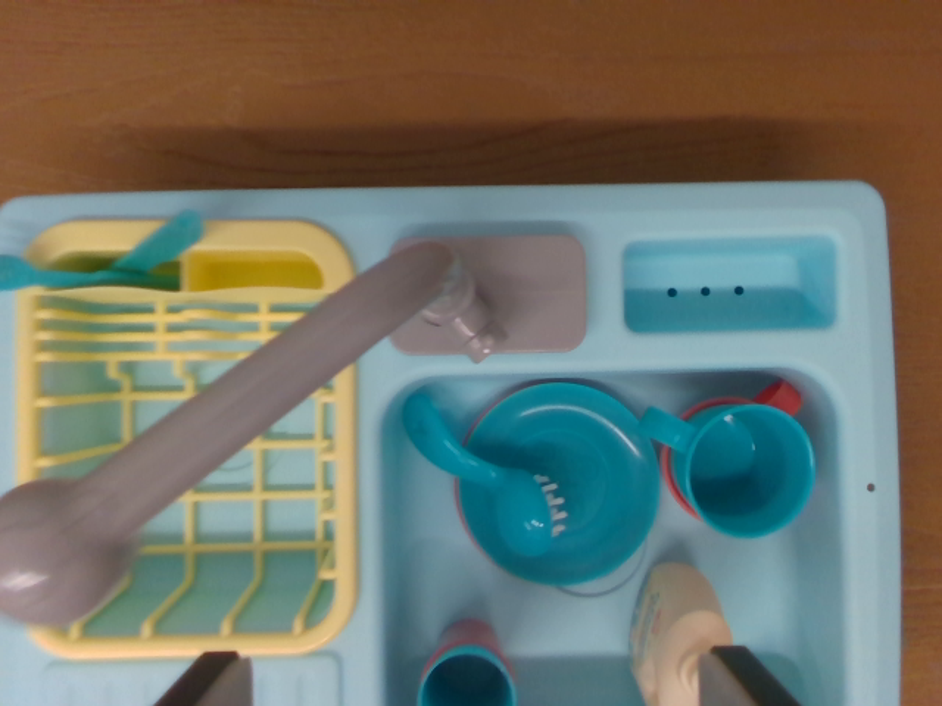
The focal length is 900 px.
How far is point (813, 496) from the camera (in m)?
0.417
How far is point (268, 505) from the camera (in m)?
0.442
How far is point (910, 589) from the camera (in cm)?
49.4
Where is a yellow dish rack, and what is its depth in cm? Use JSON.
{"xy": [246, 565], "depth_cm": 43.9}
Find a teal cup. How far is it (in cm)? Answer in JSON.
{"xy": [744, 456], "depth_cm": 42.7}
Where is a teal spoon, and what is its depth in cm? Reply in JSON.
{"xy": [521, 506], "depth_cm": 41.1}
